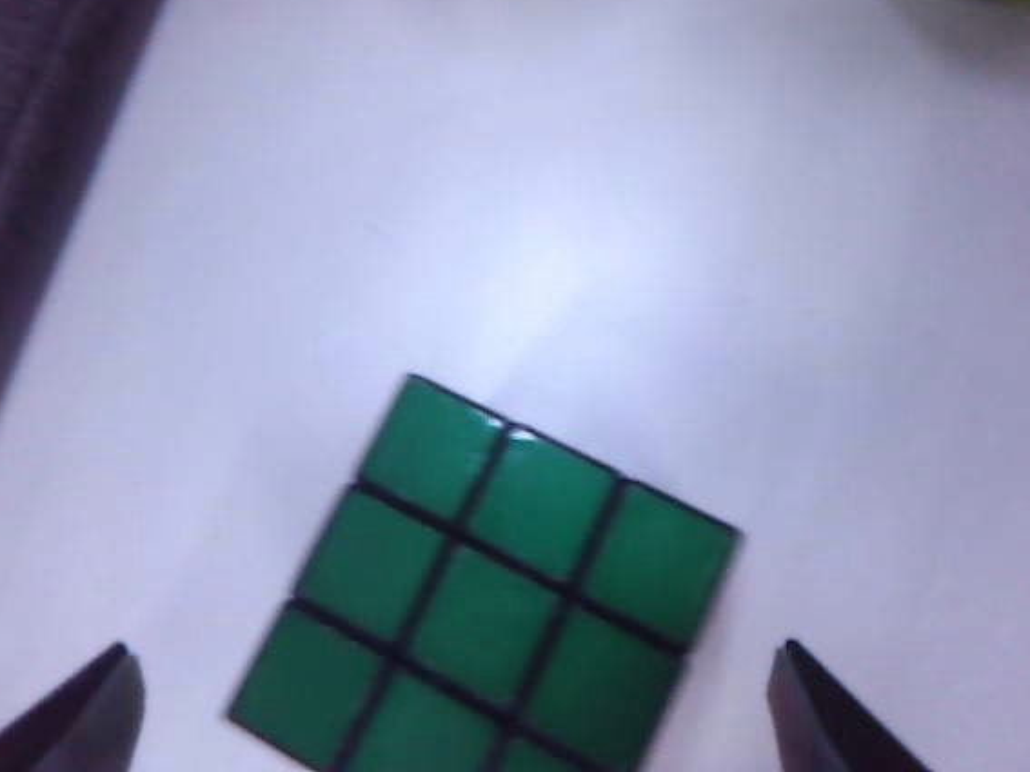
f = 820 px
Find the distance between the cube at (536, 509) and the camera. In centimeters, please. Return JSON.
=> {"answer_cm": 12.6}
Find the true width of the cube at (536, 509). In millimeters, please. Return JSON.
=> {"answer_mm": 17}
